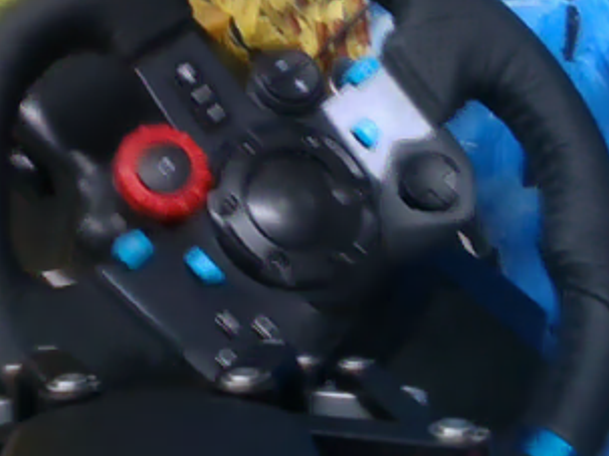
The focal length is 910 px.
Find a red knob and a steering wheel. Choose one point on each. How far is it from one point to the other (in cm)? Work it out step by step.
Red knob: pixel (159, 159), depth ≈ 34.8 cm
Steering wheel: pixel (320, 193), depth ≈ 36.3 cm
Difference across the image ≈ 6.6 cm
Depth difference = 36.3 - 34.8 = 1.5 cm
Straight-line distance = sqrt(difference across the image^2 + depth difference^2) = sqrt(6.6^2 + 1.5^2) = 6.8 cm
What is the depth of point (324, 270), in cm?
35.0
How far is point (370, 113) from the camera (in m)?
0.385
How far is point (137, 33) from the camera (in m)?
0.371
